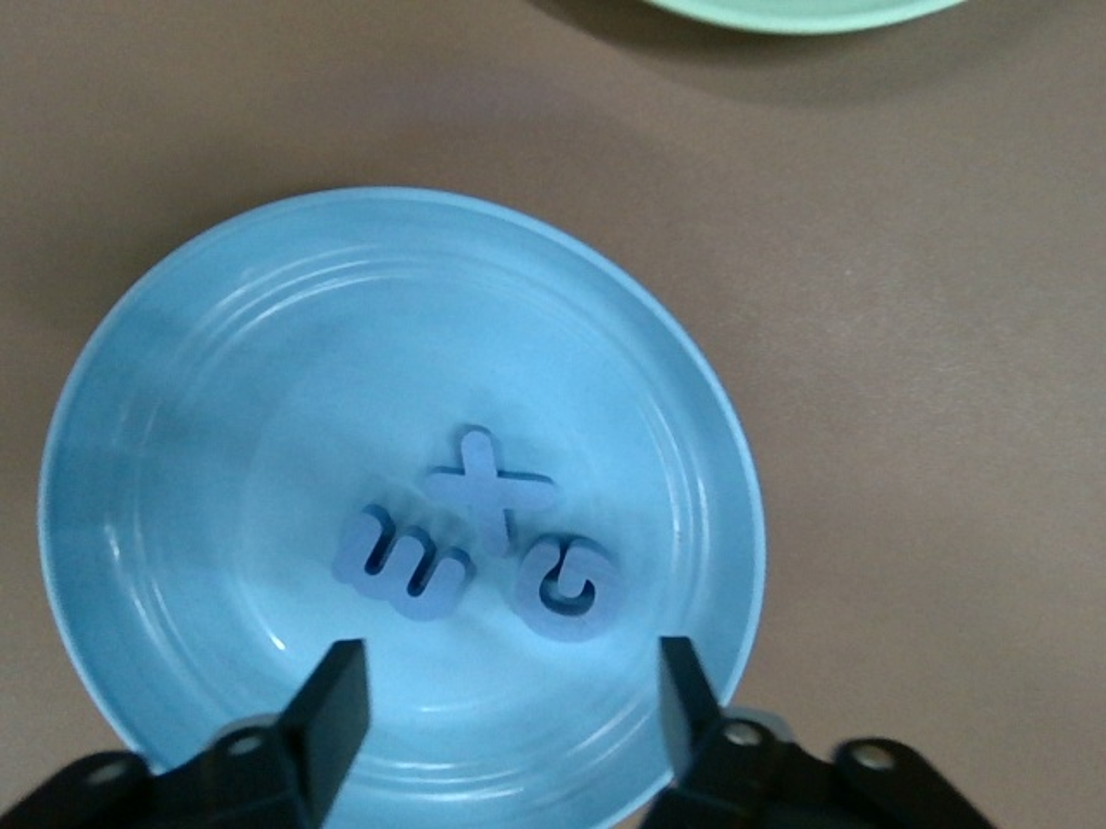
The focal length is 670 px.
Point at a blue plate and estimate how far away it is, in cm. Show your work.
Position in the image: (286, 410)
Edges: (40, 508), (761, 508)
Apparent size = 761 - 40 = 721 px
Actual size: about 20.5 cm
Distance = focal length * actual size / apparent size = 670 * 20.5 / 721 = 19.0 cm
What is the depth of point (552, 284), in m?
0.19
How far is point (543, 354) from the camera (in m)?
0.20
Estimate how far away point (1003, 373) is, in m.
0.20
